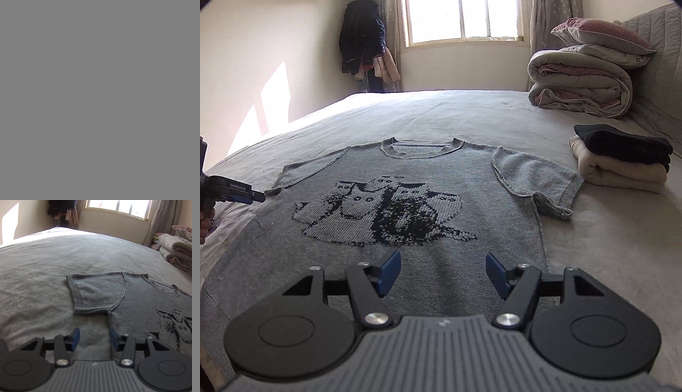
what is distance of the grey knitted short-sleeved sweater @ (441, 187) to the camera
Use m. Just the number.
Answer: 0.32
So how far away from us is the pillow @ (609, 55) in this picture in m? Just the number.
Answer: 0.58
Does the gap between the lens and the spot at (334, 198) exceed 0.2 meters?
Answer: yes
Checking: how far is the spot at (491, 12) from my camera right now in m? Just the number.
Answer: 1.78
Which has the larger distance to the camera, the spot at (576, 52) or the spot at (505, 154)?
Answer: spot at (576, 52)
